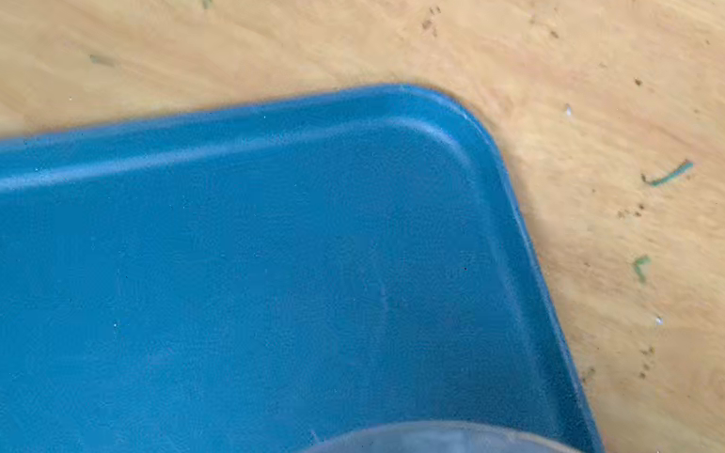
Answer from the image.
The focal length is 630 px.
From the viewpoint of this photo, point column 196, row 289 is 20.4 centimeters away.
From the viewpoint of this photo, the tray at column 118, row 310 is 20.0 centimeters away.
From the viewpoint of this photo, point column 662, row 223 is 23.1 centimeters away.
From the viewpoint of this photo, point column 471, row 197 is 22.6 centimeters away.
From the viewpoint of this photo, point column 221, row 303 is 20.3 centimeters away.
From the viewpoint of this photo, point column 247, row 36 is 25.0 centimeters away.
